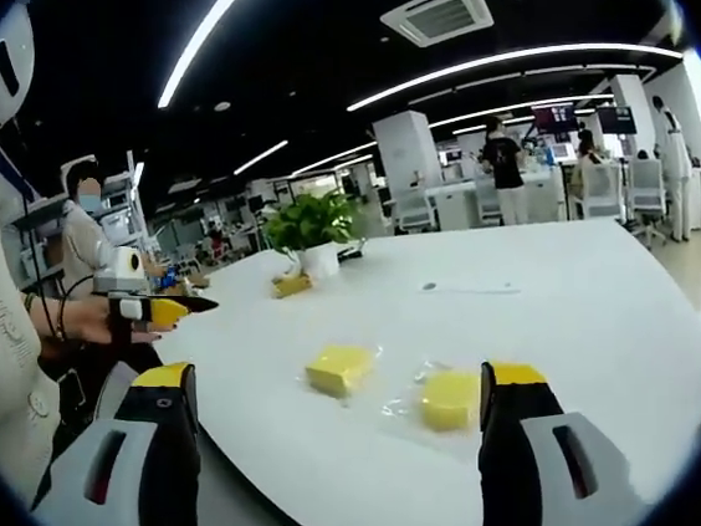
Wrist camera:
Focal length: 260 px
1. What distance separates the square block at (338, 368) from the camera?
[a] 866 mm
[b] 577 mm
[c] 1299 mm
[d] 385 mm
d
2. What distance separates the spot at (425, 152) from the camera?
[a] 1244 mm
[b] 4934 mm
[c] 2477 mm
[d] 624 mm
b
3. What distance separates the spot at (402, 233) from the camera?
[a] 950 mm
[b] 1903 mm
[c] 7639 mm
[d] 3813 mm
d
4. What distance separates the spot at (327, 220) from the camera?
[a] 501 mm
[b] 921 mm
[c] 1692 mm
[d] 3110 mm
b
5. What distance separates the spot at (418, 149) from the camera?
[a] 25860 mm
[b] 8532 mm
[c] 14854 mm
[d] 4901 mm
d
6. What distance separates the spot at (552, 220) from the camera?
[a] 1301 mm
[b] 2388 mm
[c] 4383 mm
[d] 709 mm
b
